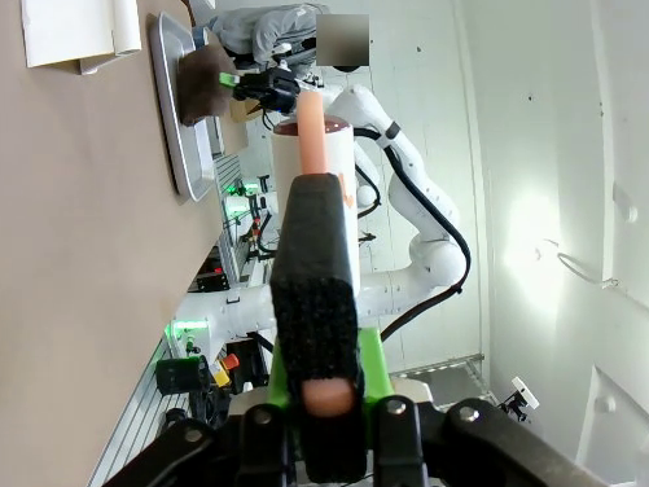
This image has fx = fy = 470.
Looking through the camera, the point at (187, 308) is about 43.3 inches away.
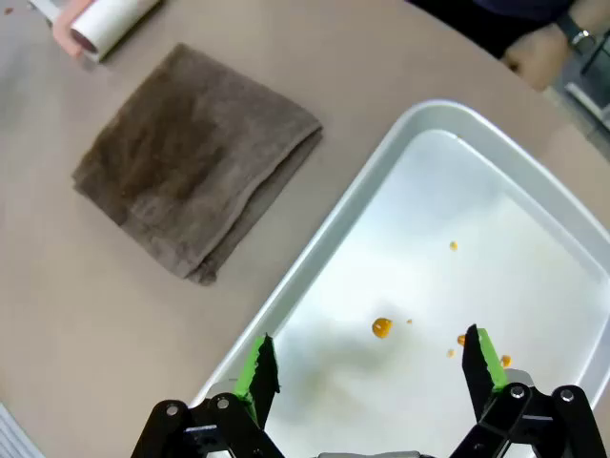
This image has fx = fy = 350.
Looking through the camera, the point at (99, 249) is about 10.0 inches away.
